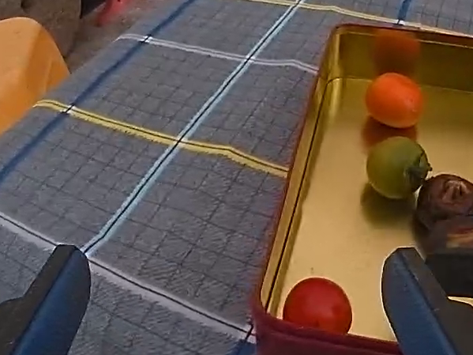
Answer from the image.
Which object has the greater depth, the orange fruit at pixel x=393, y=100 or the dark brown fruit at pixel x=449, y=200?

orange fruit

Measure the straight-line distance from the orange fruit at pixel x=393, y=100 to the red fruit at pixel x=317, y=303. I need it in centimetres. Leave out the unit.

15.6

Could you tell me the width of the green fruit at pixel x=398, y=166? I need it in centimetres. Leave out the unit.

3.6

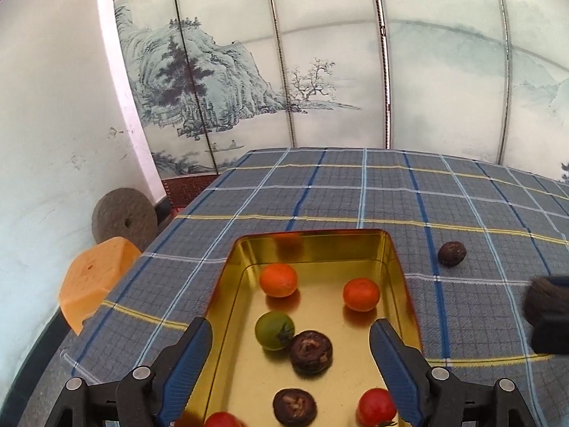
Which object has the greater depth, the plaid-covered counter at pixel x=330, y=187 or the green fruit at pixel x=274, y=329?

plaid-covered counter

Measure the straight-line distance from the green fruit at pixel x=274, y=329 to the gold-lined tin at pixel x=394, y=262. I need it in centimetres. Leave out the unit.

13.4

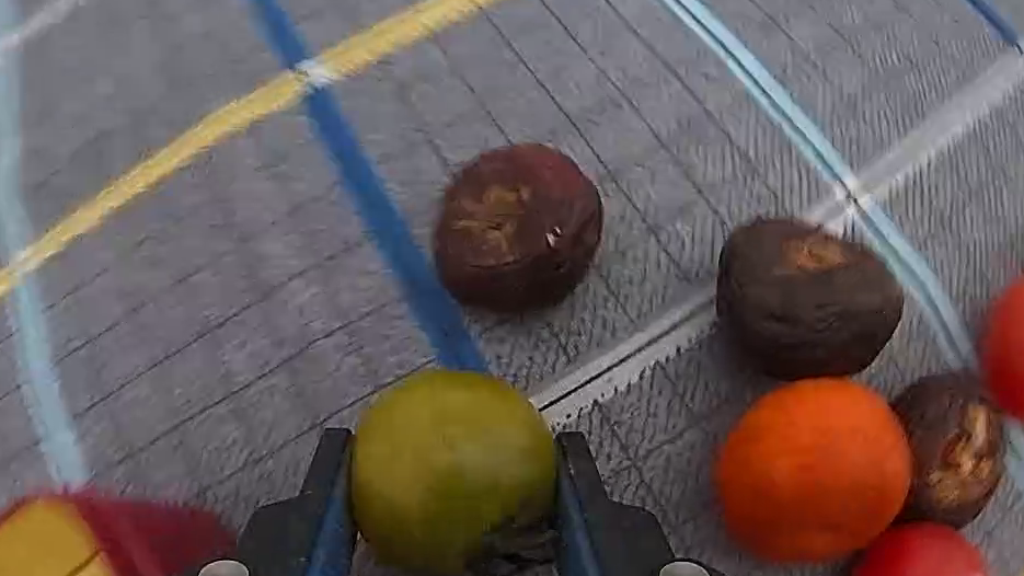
Measure the straight-line distance from the orange fruit at pixel x=812, y=467 to the green fruit at pixel x=453, y=483. I need it in centimetres. Leave out the unit.

6.0

